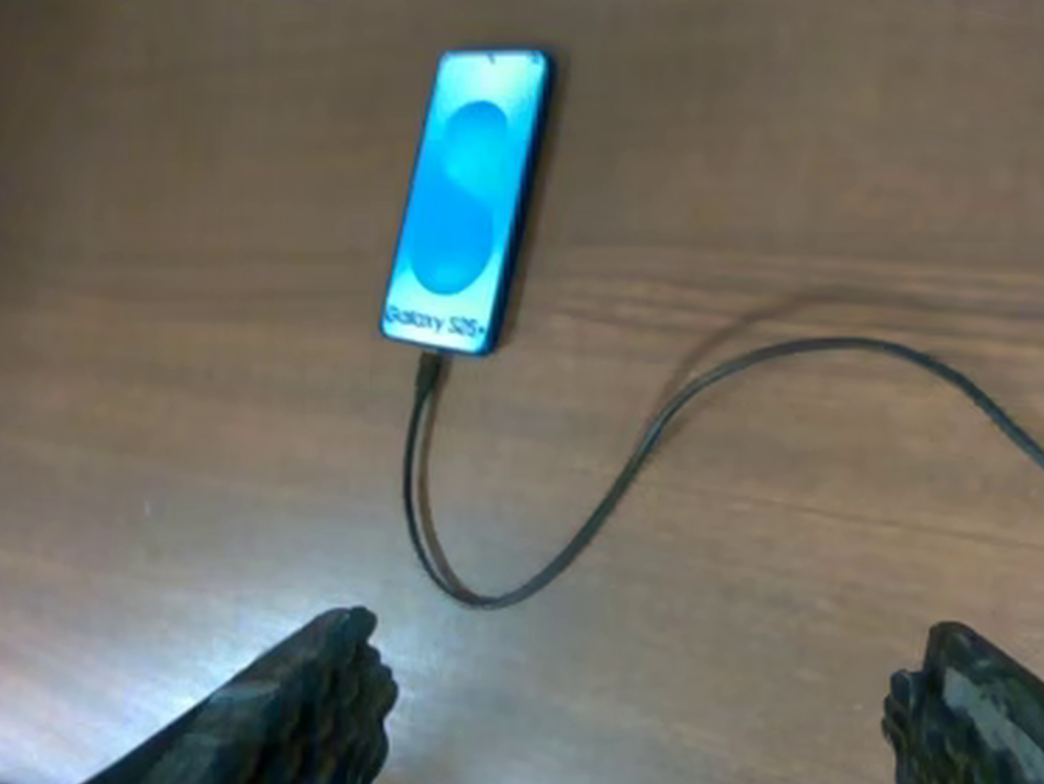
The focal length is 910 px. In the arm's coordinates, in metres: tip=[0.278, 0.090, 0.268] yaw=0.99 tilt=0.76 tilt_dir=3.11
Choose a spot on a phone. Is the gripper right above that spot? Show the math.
Phone: at (488, 93)
Spot straight below the gripper: (983, 557)
Gap right in the image: about -0.231 m
Gap up in the image: about 0.230 m
Image right, in the arm's axes = (cos(yaw), sin(yaw)) = (cos(0.99), sin(0.99)) = (0.549, 0.836)
Image up, in the arm's axes = (-sin(yaw), cos(yaw)) = (-0.836, 0.549)
Move = gap right * image right + gap up * image up = -0.231 * (0.549, 0.836) + 0.230 * (-0.836, 0.549) = (-0.319, -0.067) m
New position = tip + move = (0.278, 0.090) + (-0.319, -0.067) = (-0.041, 0.023) m
Distance to move = sqrt((-0.319)^2 + (-0.067)^2) = 0.326 m
Lined up (within 0.02 m)? 0.326 >= 0.02, so no
